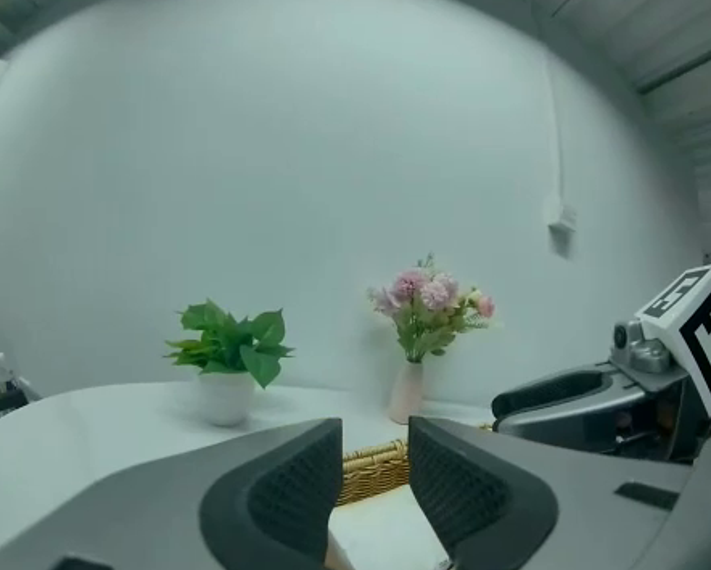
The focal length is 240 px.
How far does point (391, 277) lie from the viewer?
0.58m

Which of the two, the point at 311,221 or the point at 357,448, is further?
the point at 311,221

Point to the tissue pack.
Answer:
(385, 546)

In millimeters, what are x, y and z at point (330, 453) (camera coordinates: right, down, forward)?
(-12, 75, 95)

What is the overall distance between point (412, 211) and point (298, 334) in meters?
0.41

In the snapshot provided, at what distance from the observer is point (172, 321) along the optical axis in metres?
0.55

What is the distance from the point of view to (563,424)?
10.5cm

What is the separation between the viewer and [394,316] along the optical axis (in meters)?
0.43

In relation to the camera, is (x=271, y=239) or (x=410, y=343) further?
(x=271, y=239)

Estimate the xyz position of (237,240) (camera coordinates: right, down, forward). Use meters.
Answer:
(-0.285, -0.109, 0.562)

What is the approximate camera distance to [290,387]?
0.55 metres

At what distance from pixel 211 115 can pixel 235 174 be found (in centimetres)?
22.0

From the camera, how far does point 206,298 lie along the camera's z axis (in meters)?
0.56

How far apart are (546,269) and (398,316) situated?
558 mm

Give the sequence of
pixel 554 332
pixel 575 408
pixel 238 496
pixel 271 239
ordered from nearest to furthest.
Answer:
pixel 238 496 → pixel 575 408 → pixel 271 239 → pixel 554 332

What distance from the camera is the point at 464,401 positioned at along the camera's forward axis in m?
0.59

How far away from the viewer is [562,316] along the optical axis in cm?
63.2

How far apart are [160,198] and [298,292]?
466 millimetres
